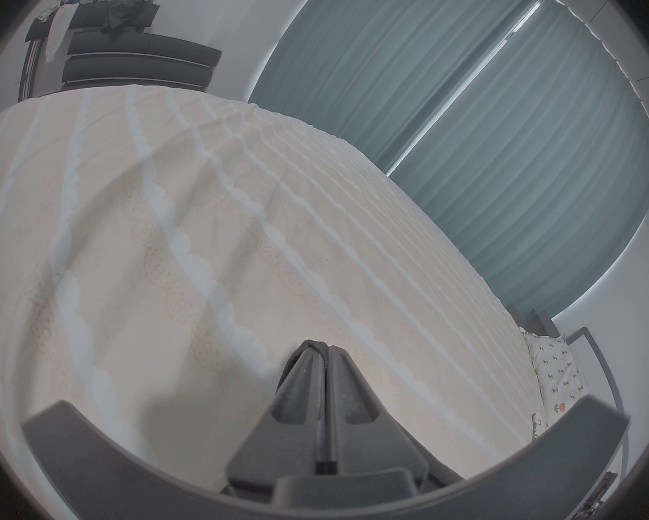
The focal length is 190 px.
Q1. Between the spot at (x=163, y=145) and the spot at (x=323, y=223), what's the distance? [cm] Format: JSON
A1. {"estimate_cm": 20}

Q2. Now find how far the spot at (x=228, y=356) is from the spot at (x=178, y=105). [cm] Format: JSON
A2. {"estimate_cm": 38}

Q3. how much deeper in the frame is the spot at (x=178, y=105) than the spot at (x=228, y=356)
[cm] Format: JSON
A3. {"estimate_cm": 12}

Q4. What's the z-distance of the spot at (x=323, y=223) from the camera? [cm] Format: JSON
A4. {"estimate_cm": 23}

